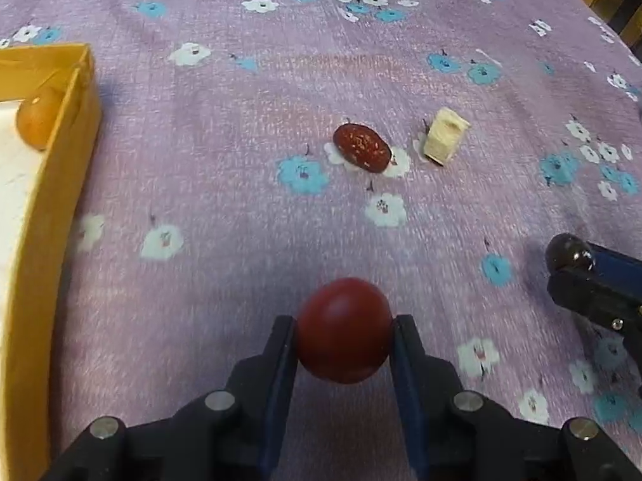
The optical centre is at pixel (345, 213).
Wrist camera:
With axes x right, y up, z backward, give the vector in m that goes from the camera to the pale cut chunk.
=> (0.053, 0.045, -0.189)
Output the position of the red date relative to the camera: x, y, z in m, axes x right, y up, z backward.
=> (0.010, 0.037, -0.181)
